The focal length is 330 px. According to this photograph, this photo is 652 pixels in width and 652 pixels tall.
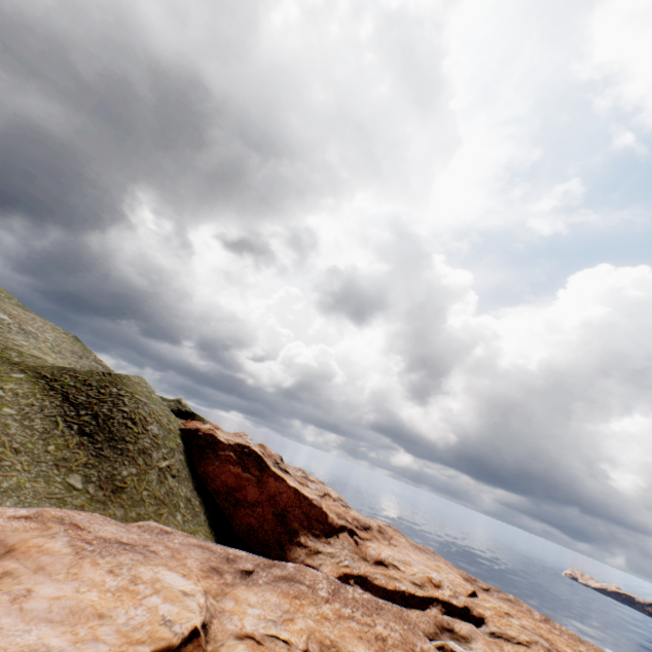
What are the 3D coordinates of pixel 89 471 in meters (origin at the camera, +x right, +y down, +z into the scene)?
(-20.20, 12.49, 28.02)

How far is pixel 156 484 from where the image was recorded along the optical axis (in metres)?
32.0

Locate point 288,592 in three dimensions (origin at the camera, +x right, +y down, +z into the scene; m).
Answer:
(-2.85, 20.14, 24.73)

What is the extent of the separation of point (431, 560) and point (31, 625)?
53.9 m

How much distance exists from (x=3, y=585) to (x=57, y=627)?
3.88 meters

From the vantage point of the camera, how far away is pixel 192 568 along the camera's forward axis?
74.3 feet

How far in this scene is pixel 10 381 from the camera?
106 feet

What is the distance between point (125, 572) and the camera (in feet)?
62.9

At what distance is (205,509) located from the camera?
35596mm

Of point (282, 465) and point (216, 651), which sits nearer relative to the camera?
point (216, 651)

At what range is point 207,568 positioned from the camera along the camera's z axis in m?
23.6

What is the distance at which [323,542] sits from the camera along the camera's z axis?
4167 cm

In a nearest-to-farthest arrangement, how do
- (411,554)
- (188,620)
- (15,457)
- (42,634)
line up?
(42,634), (188,620), (15,457), (411,554)

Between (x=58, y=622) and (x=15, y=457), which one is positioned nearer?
(x=58, y=622)

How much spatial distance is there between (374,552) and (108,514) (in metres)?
34.4

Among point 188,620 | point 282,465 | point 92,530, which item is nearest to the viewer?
point 188,620

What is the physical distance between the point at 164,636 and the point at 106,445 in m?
20.6

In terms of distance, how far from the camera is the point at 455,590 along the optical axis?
39160 mm

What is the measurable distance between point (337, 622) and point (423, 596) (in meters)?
18.4

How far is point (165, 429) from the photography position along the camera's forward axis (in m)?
39.3

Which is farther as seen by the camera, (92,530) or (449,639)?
(449,639)

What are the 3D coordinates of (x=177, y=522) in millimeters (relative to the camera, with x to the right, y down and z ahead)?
(-13774, 18273, 30347)

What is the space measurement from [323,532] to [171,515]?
854 inches
